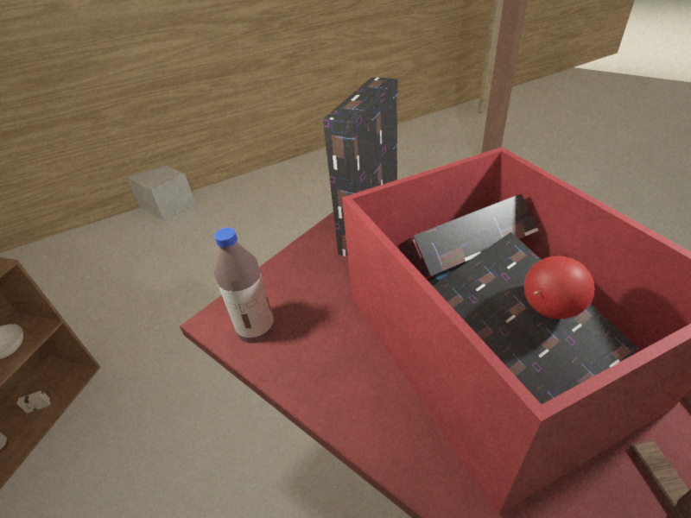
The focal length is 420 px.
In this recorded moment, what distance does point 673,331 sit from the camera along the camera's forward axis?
20.82 inches

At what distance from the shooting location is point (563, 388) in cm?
50.5

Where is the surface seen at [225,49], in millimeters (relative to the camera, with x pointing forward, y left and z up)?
(2566, 735, 1278)

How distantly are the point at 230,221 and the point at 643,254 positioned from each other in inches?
93.65

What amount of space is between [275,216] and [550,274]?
7.413ft

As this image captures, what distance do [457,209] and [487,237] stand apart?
11.5 centimetres

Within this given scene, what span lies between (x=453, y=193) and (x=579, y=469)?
0.43 meters

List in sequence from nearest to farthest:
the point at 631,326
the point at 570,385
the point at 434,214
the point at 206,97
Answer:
1. the point at 570,385
2. the point at 631,326
3. the point at 434,214
4. the point at 206,97

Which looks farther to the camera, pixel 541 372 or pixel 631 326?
pixel 631 326

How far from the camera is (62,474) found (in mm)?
1502

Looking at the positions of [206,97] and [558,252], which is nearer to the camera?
[558,252]

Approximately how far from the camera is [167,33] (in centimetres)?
237.5

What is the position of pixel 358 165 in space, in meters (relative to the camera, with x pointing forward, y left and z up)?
(0.723, -0.022, 0.161)

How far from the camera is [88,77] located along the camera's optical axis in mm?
2303

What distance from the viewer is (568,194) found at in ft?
1.99

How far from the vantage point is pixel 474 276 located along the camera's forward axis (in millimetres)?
590

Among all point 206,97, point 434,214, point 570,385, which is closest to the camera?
point 570,385

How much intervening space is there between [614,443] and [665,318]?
173 millimetres

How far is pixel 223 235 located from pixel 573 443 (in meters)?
0.50

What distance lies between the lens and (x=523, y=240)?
72.6cm

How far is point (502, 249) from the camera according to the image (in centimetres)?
60.5

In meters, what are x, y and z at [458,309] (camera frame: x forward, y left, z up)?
(0.570, -0.153, -0.069)
